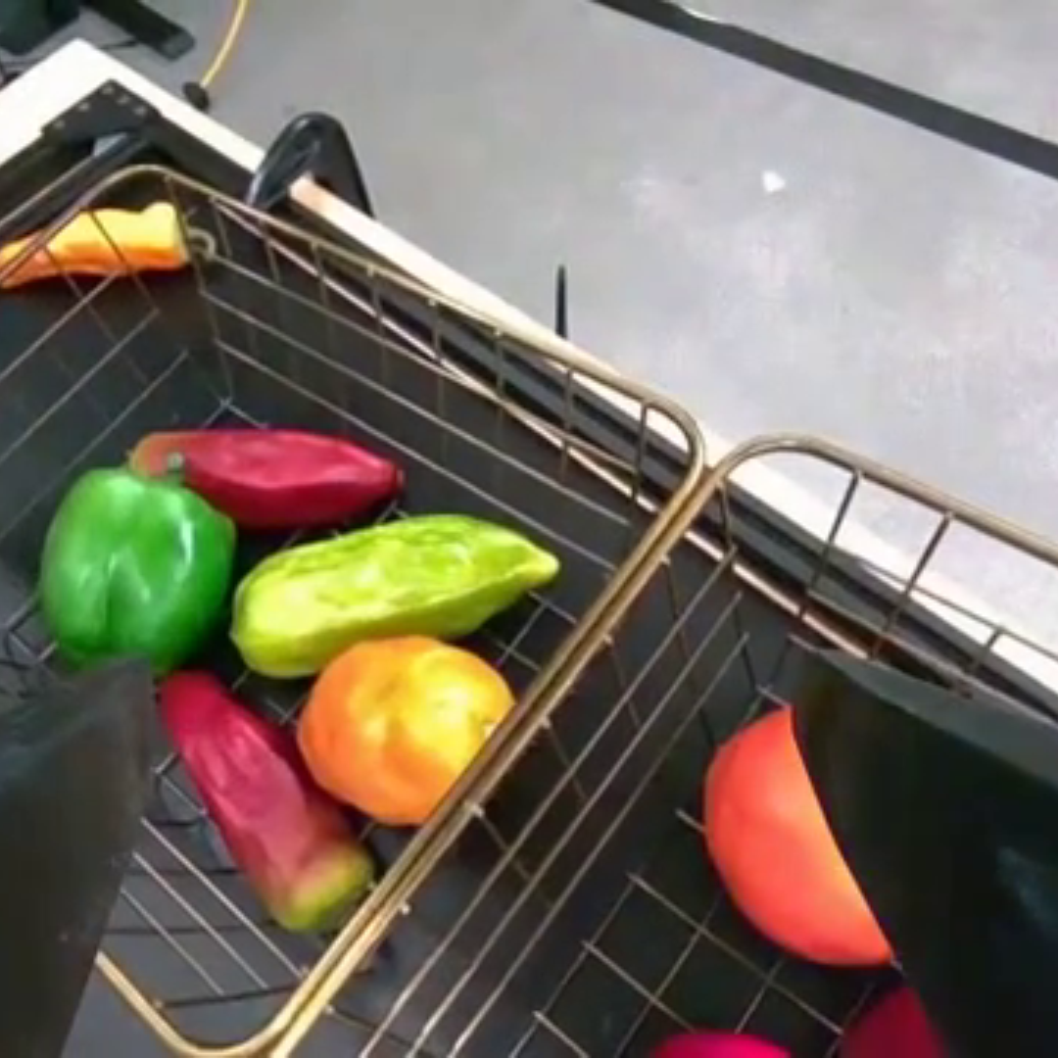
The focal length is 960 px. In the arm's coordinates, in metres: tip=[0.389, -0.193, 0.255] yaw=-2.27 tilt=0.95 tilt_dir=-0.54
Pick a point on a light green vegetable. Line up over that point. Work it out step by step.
Light green vegetable: at (386, 589)
Where the gripper would land: (602, 995)
Gap right in the picture ≈ -0.063 m
Gap up in the picture ≈ 0.136 m
Picture right, in the arm's axes = (cos(yaw), sin(yaw)) = (cos(-2.27), sin(-2.27)) = (-0.644, -0.765)
Picture up, in the arm's axes = (-sin(yaw), cos(yaw)) = (0.765, -0.644)
Move = gap right · picture right + gap up · picture up = -0.063 · (-0.644, -0.765) + 0.136 · (0.765, -0.644) = (0.145, -0.039) m
Goal = tip + move = (0.389, -0.193) + (0.145, -0.039) = (0.534, -0.232) m
Distance to move = √(0.145² + (-0.039)²) = 0.150 m
Lined up before moving (within 0.02 m)? 0.150 ≥ 0.02, so no
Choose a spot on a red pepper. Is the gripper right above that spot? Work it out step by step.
Red pepper: at (283, 471)
Where the gripper would land: (602, 995)
Gap right in the picture ≈ -0.115 m
Gap up in the picture ≈ 0.209 m
Picture right, in the arm's axes = (cos(yaw), sin(yaw)) = (cos(-2.27), sin(-2.27)) = (-0.644, -0.765)
Picture up, in the arm's axes = (-sin(yaw), cos(yaw)) = (0.765, -0.644)
Move = gap right · picture right + gap up · picture up = -0.115 · (-0.644, -0.765) + 0.209 · (0.765, -0.644) = (0.234, -0.047) m
Goal = tip + move = (0.389, -0.193) + (0.234, -0.047) = (0.623, -0.240) m
Distance to move = √(0.234² + (-0.047)²) = 0.239 m
Lined up (within 0.02 m)? 0.239 ≥ 0.02, so no
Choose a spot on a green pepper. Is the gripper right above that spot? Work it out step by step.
Green pepper: at (136, 565)
Where the gripper would land: (602, 995)
Gap right in the picture ≈ -0.159 m
Gap up in the picture ≈ 0.147 m
Picture right, in the arm's axes = (cos(yaw), sin(yaw)) = (cos(-2.27), sin(-2.27)) = (-0.644, -0.765)
Picture up, in the arm's axes = (-sin(yaw), cos(yaw)) = (0.765, -0.644)
Move = gap right · picture right + gap up · picture up = -0.159 · (-0.644, -0.765) + 0.147 · (0.765, -0.644) = (0.215, 0.027) m
Goal = tip + move = (0.389, -0.193) + (0.215, 0.027) = (0.604, -0.166) m
Distance to move = √(0.215² + 0.027²) = 0.217 m
Lined up (within 0.02 m)? 0.217 ≥ 0.02, so no
